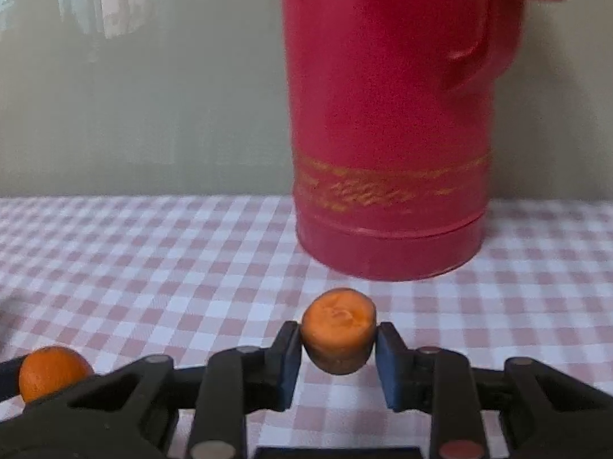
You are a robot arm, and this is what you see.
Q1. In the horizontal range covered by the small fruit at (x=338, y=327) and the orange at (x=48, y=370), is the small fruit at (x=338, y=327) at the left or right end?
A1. Right.

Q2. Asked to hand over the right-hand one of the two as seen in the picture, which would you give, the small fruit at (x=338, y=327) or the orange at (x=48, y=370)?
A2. The small fruit.

